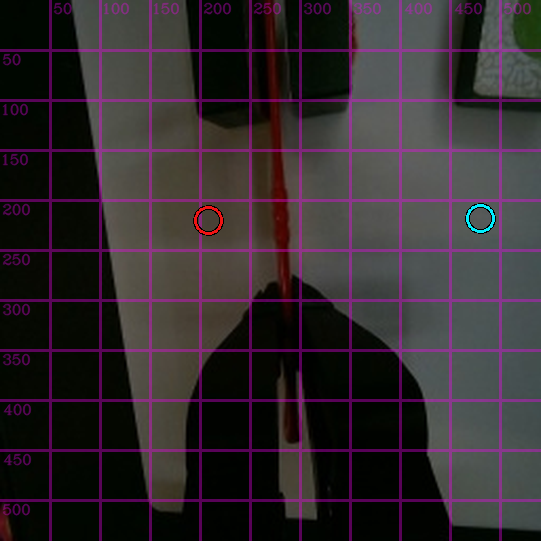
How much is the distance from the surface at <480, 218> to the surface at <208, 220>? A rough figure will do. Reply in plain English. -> A string stretched from the surface at <480, 218> to the surface at <208, 220> would measure 117 mm.
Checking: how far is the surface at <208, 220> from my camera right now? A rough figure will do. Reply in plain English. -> The camera sees the surface at <208, 220> at a depth of 153 mm.
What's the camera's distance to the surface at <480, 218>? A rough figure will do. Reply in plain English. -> Measured from the camera, the surface at <480, 218> is 134 mm away.
